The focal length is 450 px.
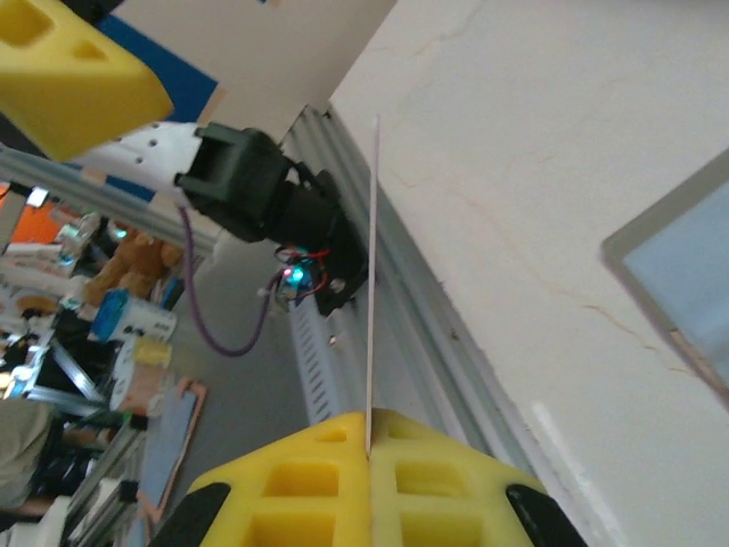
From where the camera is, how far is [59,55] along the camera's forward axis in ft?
0.324

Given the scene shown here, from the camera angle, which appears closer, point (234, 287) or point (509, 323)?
point (509, 323)

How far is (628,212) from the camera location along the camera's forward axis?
229 millimetres

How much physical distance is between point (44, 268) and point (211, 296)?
76.4 centimetres

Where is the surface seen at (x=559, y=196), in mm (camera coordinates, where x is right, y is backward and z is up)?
(118, -266, 46)

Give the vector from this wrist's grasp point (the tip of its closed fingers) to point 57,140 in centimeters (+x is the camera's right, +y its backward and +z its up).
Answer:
(-7.7, -1.7, 6.7)

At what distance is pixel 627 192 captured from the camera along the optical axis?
0.234 m

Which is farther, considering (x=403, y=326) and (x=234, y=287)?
(x=234, y=287)

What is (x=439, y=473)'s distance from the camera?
72mm

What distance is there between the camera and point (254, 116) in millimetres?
682

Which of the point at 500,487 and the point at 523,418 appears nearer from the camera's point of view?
the point at 500,487

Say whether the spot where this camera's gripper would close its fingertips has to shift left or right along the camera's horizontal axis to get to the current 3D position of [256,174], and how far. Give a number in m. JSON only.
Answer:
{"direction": "left", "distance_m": 0.090}

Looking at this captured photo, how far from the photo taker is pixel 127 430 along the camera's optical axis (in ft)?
2.302

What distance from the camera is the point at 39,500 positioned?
261.0cm

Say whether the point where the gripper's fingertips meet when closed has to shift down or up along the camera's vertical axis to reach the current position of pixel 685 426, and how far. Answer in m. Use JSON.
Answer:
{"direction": "down", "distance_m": 0.027}

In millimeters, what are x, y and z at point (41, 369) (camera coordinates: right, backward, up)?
(-2374, -3280, -712)

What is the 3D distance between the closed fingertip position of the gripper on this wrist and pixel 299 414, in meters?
0.315

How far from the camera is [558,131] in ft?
0.939

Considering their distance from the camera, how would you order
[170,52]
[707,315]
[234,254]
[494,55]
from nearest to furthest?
[707,315] < [494,55] < [170,52] < [234,254]

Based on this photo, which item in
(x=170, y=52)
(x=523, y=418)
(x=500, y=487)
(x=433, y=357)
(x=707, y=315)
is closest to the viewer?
(x=500, y=487)

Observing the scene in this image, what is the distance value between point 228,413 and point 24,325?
381.8 centimetres

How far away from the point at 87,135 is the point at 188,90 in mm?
595

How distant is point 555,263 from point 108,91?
0.744 ft

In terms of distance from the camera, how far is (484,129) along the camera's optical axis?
34.5 cm

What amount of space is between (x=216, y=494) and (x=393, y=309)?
29.0cm

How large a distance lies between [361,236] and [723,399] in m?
0.302

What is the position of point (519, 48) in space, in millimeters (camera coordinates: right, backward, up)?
(124, -348, 176)
